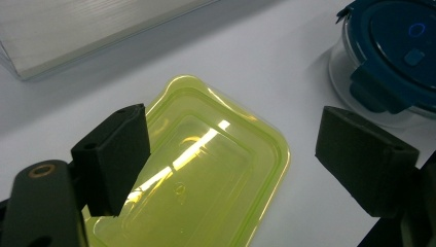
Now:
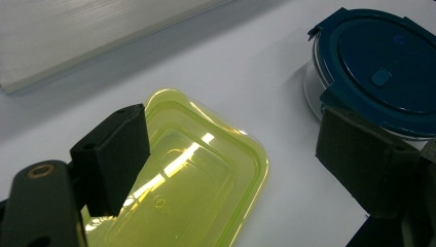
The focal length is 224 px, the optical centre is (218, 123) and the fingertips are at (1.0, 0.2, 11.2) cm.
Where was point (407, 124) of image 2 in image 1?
out of view
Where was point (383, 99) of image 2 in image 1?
[416, 78]
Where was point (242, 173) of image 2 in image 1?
[261, 160]
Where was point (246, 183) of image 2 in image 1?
[265, 171]
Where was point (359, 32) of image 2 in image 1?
[390, 13]
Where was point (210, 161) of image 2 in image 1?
[228, 148]
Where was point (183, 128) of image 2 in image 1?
[201, 115]
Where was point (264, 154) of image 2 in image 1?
[284, 142]
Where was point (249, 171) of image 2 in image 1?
[269, 158]
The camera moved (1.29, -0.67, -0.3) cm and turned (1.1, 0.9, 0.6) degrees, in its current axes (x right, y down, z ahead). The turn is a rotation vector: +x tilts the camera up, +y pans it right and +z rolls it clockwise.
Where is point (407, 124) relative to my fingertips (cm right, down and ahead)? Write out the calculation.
Match in image 1: out of view, so can't triangulate
Depth by eye ≈ 17.8 cm
Right of the camera ≈ 15.3 cm
Down from the camera ≈ 0.0 cm
Offset = (right, down, depth) - fingertips = (15.3, 0.0, 17.8) - (1.0, 0.2, 11.2) = (14.3, -0.2, 6.6) cm
Between the fingers? no
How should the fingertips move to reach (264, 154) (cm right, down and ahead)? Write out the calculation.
Match in image 1: (284, 142)
Lens distortion: small
With the camera's turn undone = (284, 142) rotated by (-1.1, -0.9, -0.6) degrees = (281, 146)
Parallax in x = 281 - 264 = 17 px
Pixels from centre = 281 - 218 = 63 px
Depth = (focal length × move right - pixels from centre × move ahead) / parallax = (224 × 1.29 - 63 × (-0.3)) / 17 = (288.96 - (-18.9)) / 17 = 307.86 / 17 = 18.1 cm
Right of the camera = (x - centre x) × depth / focal length = (264 - 218) × 18.1 / 224 = 3.7 cm
Down from the camera = (y - centre y) × depth / focal length = (154 - 123) × 18.1 / 224 = 2.5 cm
Offset = (right, down, depth) - fingertips = (3.7, 2.5, 18.1) - (1.0, 0.2, 11.2) = (2.7, 2.3, 6.9) cm
Between the fingers? no
